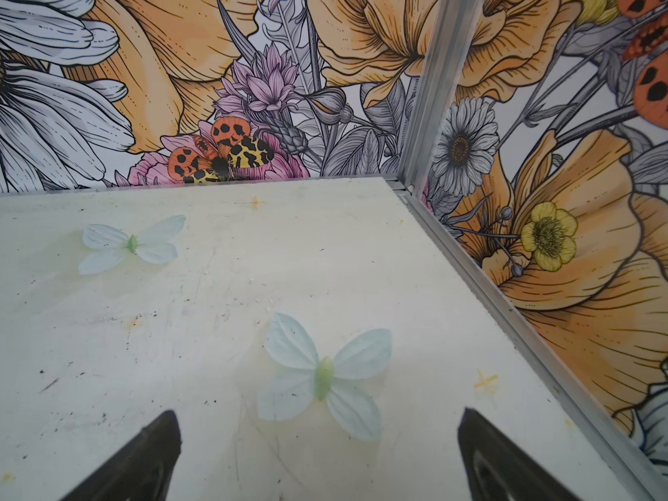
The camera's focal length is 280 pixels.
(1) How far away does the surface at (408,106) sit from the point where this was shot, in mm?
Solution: ~450 mm
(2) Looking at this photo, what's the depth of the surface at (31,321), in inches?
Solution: ~8.3 in
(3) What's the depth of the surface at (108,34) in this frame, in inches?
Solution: ~12.0 in
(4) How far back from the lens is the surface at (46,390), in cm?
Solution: ~17.5 cm
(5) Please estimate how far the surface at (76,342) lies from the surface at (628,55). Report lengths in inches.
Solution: ~18.5 in
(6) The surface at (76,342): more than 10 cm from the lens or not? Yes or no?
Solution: yes
